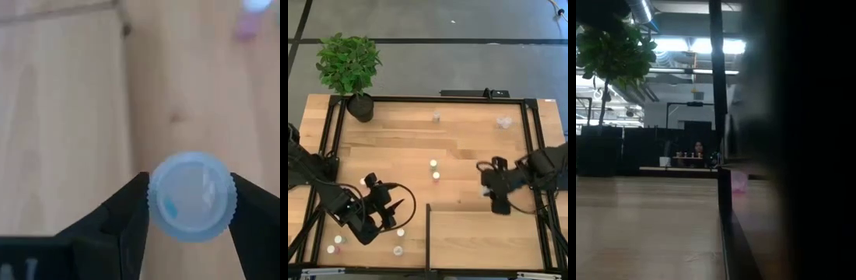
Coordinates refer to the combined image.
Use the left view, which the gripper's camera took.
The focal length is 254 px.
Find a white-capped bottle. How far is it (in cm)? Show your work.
Position in the image: (190, 194)
Endpoints: (192, 152), (192, 242)
Apparent span = 242 - 152 = 90 px
True span ≈ 3.1 cm
Depth = focal length · true span / apparent span = 254 · 3.1 / 90 = 8.7 cm
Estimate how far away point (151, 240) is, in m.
0.283
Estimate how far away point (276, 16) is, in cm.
29.4
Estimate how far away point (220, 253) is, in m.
0.275
